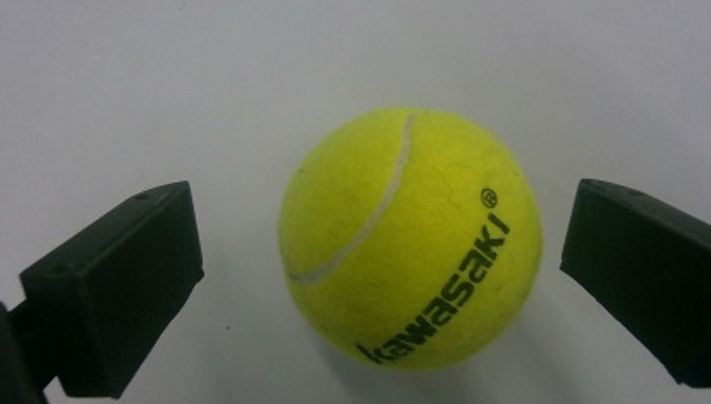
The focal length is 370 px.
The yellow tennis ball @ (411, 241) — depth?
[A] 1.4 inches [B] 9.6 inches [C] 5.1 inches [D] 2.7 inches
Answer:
[D] 2.7 inches
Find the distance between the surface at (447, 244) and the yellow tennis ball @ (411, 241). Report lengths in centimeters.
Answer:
0.7 centimeters
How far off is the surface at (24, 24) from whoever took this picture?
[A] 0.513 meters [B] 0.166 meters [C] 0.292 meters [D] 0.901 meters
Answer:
[B] 0.166 meters
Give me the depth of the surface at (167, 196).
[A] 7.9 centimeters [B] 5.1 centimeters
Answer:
[A] 7.9 centimeters
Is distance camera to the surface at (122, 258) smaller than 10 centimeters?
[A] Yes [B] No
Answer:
[A] Yes
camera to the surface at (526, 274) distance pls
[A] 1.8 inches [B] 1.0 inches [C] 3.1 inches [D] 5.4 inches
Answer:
[C] 3.1 inches
